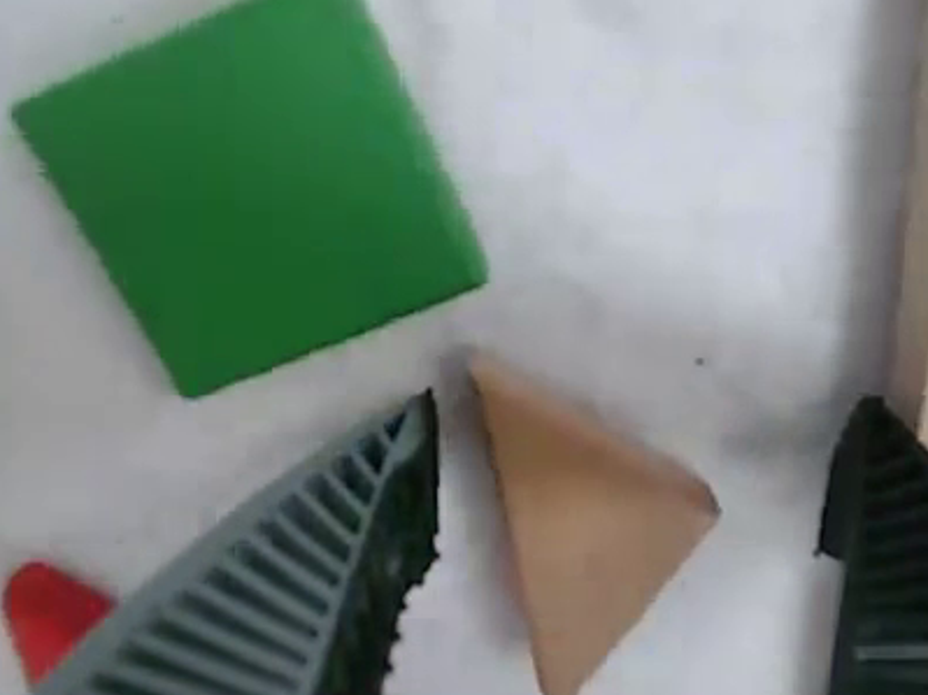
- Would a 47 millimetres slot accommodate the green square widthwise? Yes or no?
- yes
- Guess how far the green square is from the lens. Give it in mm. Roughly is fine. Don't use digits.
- one hundred four millimetres
